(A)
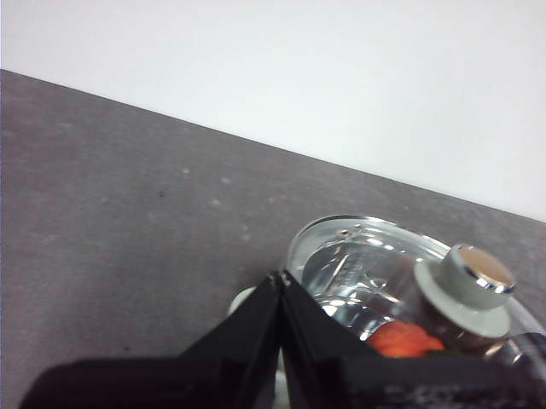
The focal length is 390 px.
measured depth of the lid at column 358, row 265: 37 cm
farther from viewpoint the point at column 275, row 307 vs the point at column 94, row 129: the point at column 94, row 129
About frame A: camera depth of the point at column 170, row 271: 42 cm
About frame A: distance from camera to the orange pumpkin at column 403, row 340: 29 cm
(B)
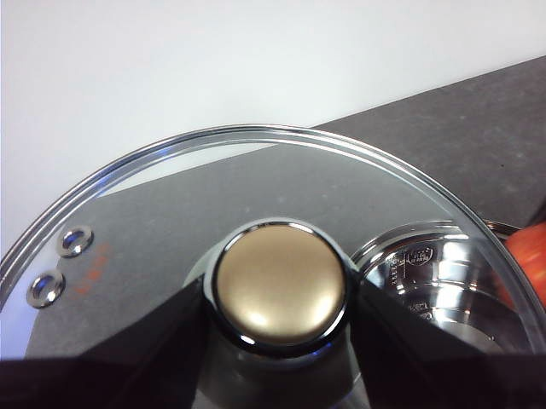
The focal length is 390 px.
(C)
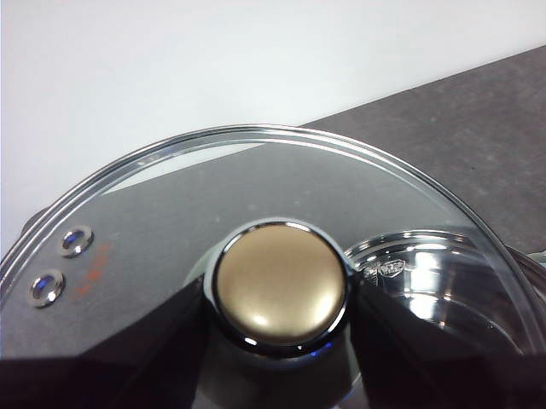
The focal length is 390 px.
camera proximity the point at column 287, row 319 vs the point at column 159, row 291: the point at column 287, row 319
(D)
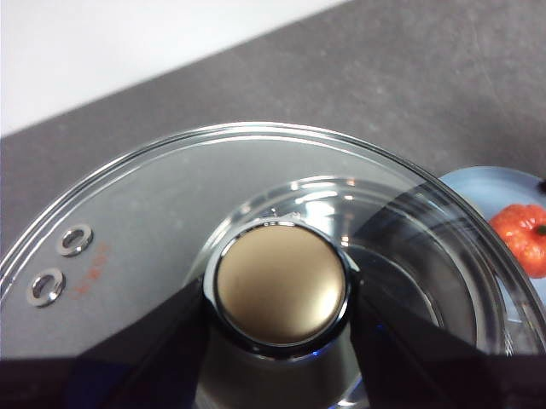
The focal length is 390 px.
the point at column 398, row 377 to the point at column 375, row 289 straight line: 3 cm
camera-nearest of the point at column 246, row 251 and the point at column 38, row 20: the point at column 246, row 251
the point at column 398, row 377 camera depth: 9 cm
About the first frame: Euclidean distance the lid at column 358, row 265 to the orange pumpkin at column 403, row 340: 9 cm
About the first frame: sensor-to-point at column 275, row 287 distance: 11 cm
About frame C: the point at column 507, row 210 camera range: 58 cm
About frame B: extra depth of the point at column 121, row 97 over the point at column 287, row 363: 61 cm
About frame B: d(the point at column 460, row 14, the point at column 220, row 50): 48 cm
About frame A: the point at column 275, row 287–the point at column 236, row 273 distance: 35 cm
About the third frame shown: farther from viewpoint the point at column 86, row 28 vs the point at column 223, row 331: the point at column 86, row 28
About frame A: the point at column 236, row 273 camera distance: 46 cm
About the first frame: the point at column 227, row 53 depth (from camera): 70 cm
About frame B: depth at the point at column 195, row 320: 11 cm
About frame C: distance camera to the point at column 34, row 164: 72 cm
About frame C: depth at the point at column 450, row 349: 8 cm
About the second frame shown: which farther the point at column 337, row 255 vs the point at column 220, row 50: the point at column 220, row 50
